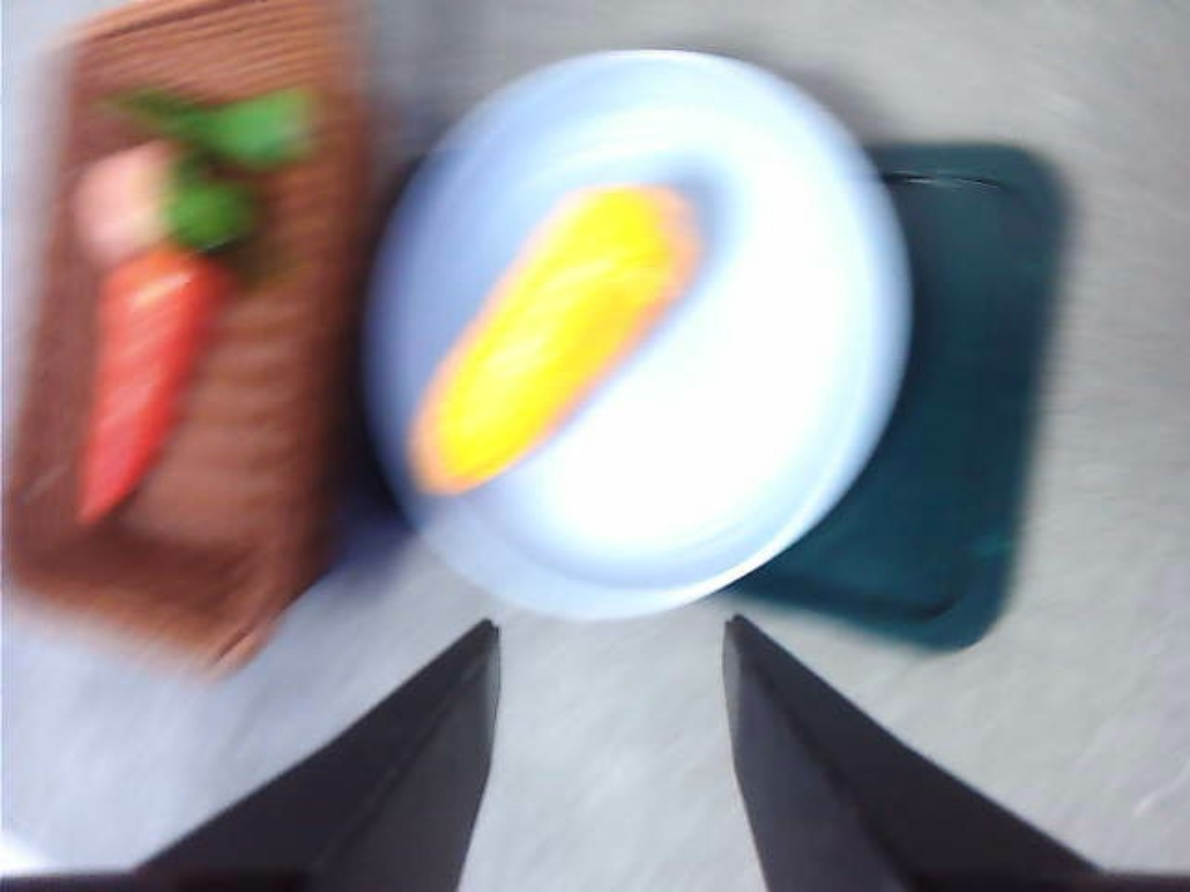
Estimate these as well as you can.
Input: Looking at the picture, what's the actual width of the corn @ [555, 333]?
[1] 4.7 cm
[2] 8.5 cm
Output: 1
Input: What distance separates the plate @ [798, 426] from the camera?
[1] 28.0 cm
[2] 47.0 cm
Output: 1
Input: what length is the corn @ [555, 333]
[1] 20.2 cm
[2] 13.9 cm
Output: 2
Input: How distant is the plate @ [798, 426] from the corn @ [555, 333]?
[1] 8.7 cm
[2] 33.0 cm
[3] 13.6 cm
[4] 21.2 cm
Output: 1
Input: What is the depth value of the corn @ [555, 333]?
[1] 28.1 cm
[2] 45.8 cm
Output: 1
